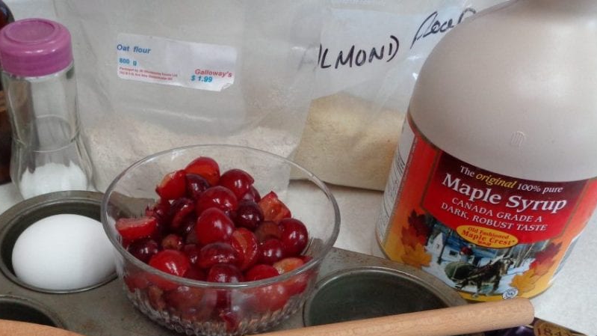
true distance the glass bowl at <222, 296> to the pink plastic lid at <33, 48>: 0.16 meters
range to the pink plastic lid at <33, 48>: 0.51 meters
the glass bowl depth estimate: 0.46 meters
